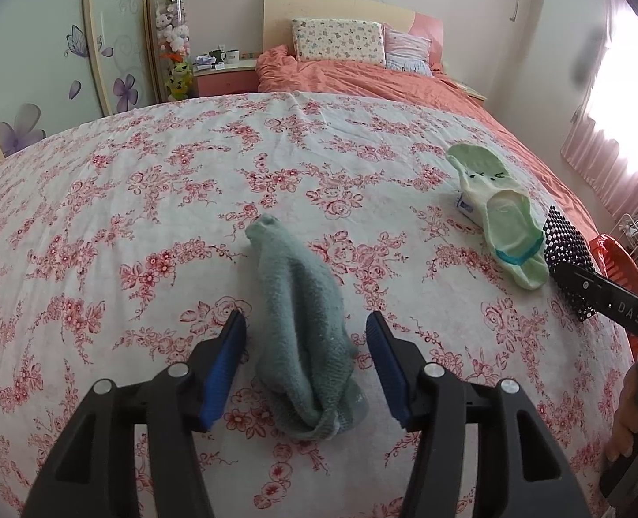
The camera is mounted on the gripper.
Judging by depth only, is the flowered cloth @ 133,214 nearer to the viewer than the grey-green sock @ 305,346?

no

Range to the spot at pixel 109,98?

roughly 94.0 cm

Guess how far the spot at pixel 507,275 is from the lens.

roughly 16.3 cm

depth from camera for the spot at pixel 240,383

roughly 10.6 cm

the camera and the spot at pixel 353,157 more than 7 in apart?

yes

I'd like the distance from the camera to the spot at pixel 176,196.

roughly 17.4 cm

